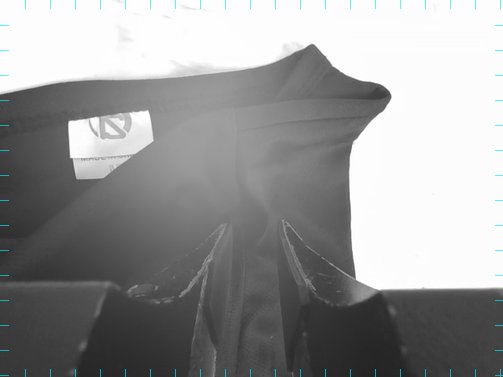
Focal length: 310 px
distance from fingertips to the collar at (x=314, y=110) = 2.6in
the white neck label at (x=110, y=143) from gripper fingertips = 2.9in
